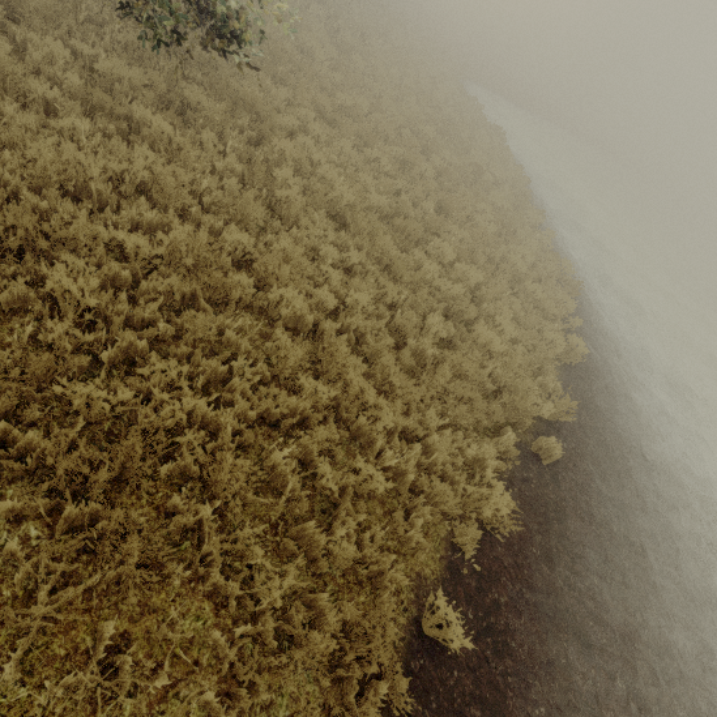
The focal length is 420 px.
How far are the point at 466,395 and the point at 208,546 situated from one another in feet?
14.7

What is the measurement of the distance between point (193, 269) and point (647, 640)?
8466 mm

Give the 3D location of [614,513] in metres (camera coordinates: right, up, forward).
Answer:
(4.67, -2.84, 7.95)

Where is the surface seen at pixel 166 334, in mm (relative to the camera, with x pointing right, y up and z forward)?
(-2277, 282, 4836)

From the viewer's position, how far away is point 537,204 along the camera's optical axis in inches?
775

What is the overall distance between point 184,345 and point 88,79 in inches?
215

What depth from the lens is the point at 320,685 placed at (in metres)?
3.77

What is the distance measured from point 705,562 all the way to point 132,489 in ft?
34.9

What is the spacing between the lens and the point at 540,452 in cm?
773

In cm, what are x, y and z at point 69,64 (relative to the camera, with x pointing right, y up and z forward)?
(-479, 487, 660)

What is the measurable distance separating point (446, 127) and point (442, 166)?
4.68 metres

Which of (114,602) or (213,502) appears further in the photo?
(213,502)

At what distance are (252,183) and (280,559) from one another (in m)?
6.20

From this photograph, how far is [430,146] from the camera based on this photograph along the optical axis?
14135 millimetres

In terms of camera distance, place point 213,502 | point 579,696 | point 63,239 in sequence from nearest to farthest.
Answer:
point 213,502 < point 63,239 < point 579,696

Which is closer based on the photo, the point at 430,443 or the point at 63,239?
the point at 63,239

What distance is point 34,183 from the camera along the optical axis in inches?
192

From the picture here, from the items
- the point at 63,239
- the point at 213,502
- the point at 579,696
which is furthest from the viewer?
the point at 579,696

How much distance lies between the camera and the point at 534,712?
4.79 m

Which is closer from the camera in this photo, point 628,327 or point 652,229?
point 628,327

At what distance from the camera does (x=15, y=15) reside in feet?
21.4

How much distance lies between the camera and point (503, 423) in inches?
302

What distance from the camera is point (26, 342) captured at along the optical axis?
13.3 ft
